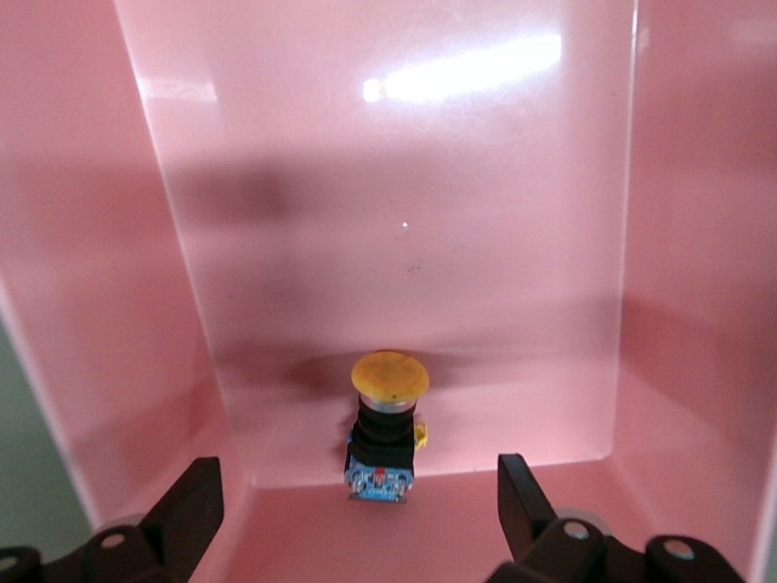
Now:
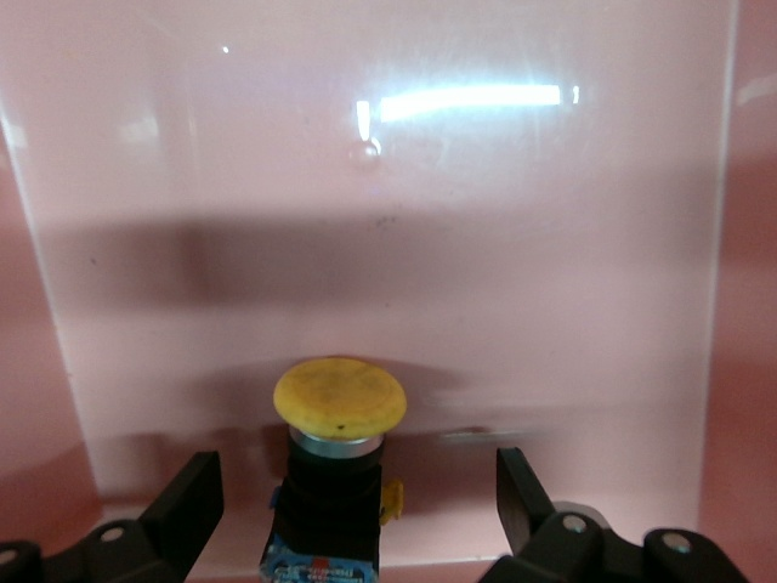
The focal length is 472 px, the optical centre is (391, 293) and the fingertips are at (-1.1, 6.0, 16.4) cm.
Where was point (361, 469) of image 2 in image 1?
[403, 419]
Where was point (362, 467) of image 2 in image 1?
[403, 418]
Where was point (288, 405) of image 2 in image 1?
[362, 384]
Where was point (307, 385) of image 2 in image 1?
[371, 372]
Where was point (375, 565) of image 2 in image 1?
[412, 473]
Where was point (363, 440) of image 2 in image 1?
[405, 402]
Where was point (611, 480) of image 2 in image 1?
[557, 413]
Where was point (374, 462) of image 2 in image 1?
[410, 414]
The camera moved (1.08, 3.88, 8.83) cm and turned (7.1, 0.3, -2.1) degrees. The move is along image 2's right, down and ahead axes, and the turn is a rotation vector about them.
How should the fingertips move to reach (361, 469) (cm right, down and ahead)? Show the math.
In image 1: (403, 419)
Lens distortion: small
With the camera's turn undone = (403, 419) rotated by (-7.1, -0.3, 2.1) degrees = (395, 484)
Disparity in x = 395 - 361 = 34 px
Pixels from centre = 395 - 391 = 4 px
Depth = (focal length * move right - pixels from centre * move ahead) / disparity = (472 * 1.08 - 4 * 8.83) / 34 = (509.76 - 35.32) / 34 = 474.44 / 34 = 14.0 cm
Right of the camera = (x - centre x) * depth / focal length = (361 - 391) * 14.0 / 472 = -0.9 cm
Down from the camera = (y - centre y) * depth / focal length = (469 - 293) * 14.0 / 472 = 5.2 cm
Offset = (right, down, depth) - fingertips = (-0.9, 5.2, 14.0) - (-1.1, 6.0, 16.4) = (0.2, -0.8, -2.4) cm
Between the fingers? yes
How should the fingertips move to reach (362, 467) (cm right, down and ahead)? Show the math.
In image 1: (403, 418)
Lens distortion: small
With the camera's turn undone = (403, 418) rotated by (-7.1, -0.3, 2.1) degrees = (395, 483)
Disparity in x = 395 - 362 = 33 px
Pixels from centre = 395 - 391 = 4 px
Depth = (focal length * move right - pixels from centre * move ahead) / disparity = (472 * 1.08 - 4 * 8.83) / 33 = (509.76 - 35.32) / 33 = 474.44 / 33 = 14.4 cm
Right of the camera = (x - centre x) * depth / focal length = (362 - 391) * 14.4 / 472 = -0.9 cm
Down from the camera = (y - centre y) * depth / focal length = (467 - 293) * 14.4 / 472 = 5.3 cm
Offset = (right, down, depth) - fingertips = (-0.9, 5.3, 14.4) - (-1.1, 6.0, 16.4) = (0.2, -0.7, -2.0) cm
Between the fingers? yes
